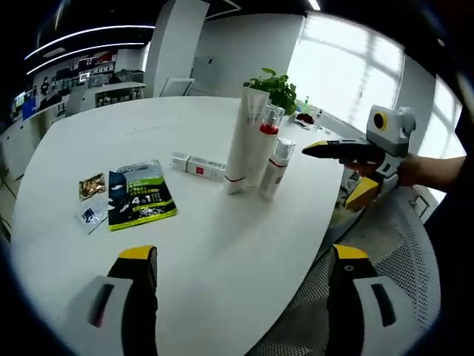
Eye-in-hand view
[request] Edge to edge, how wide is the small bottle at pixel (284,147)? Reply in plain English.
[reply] Close to 3.2 centimeters.
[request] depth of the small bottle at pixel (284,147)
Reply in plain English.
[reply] That's 24.6 centimeters.
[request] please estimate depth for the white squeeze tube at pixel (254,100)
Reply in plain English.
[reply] The depth is 20.5 centimeters.
